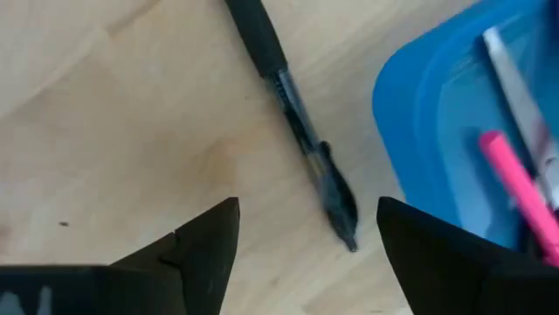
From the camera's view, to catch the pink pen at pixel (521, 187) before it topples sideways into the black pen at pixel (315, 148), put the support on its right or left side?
Left.
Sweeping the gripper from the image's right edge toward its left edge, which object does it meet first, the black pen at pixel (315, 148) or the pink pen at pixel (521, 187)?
The pink pen.
